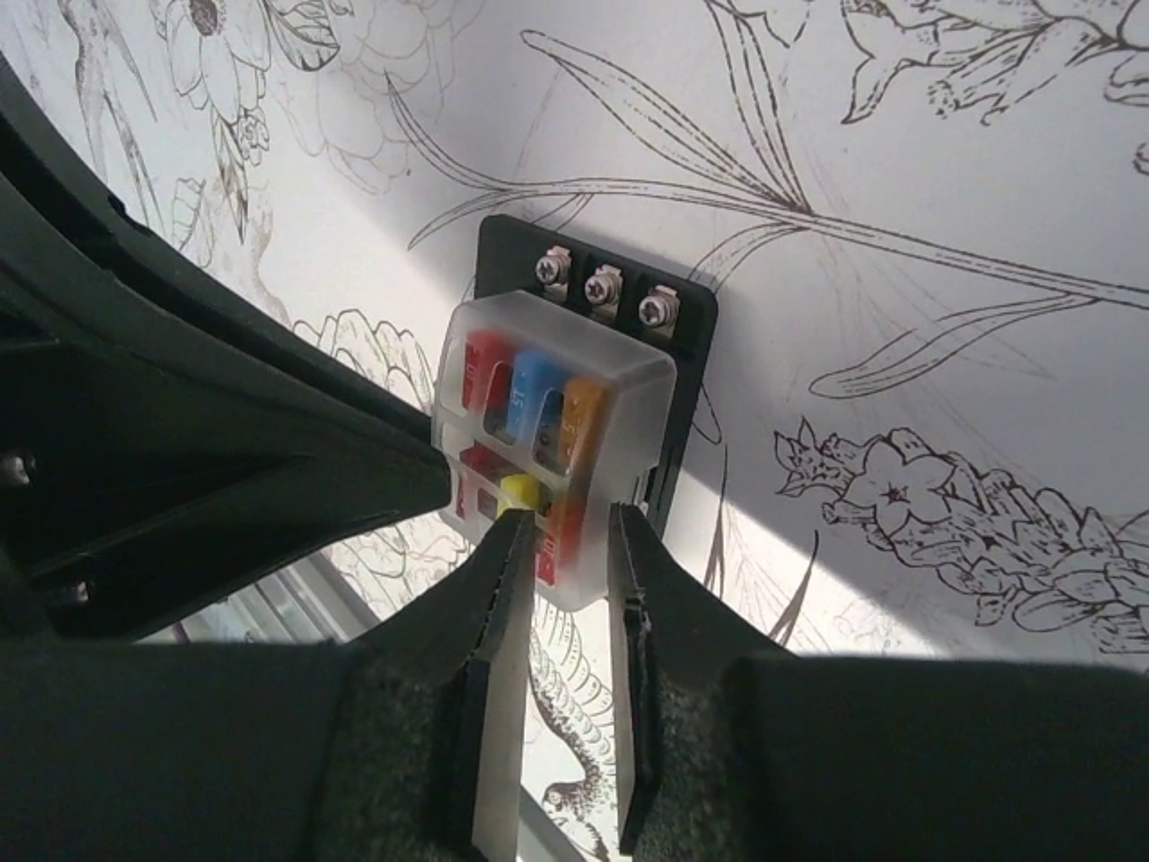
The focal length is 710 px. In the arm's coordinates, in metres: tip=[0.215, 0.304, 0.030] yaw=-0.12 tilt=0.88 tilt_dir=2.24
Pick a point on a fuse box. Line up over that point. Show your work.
Fuse box: pixel (552, 403)
Where the gripper would land: (560, 517)
Gap right in the image ≈ -0.003 m
Gap up in the image ≈ 0.024 m
Image right, in the arm's axes = (cos(yaw), sin(yaw)) = (cos(-0.12), sin(-0.12)) = (0.993, -0.120)
Image up, in the arm's axes = (-sin(yaw), cos(yaw)) = (0.120, 0.993)
Move = gap right × image right + gap up × image up = -0.003 × (0.993, -0.120) + 0.024 × (0.120, 0.993) = (0.000, 0.024) m
Goal = tip + move = (0.215, 0.304) + (0.000, 0.024) = (0.215, 0.328) m
Distance to move = √(0.000² + 0.024²) = 0.024 m
Lined up already (within 0.02 m)? 0.024 ≥ 0.02, so no
